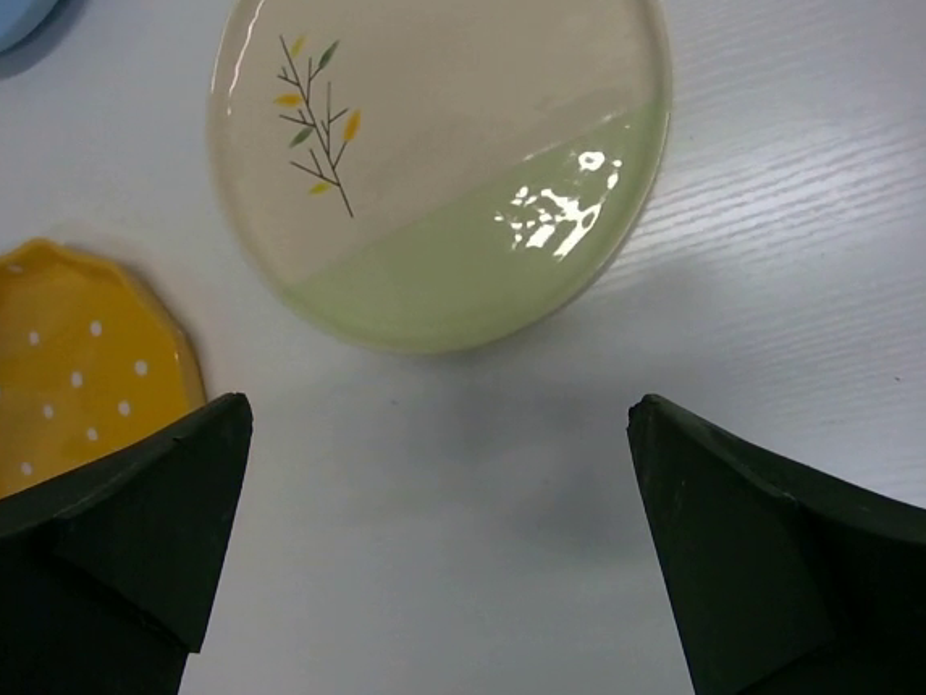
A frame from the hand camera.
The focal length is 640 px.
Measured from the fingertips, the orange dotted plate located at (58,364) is 0.295 m away.
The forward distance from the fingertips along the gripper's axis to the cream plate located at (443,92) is 0.169 m.
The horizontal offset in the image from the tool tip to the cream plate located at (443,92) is 0.002 m to the right.
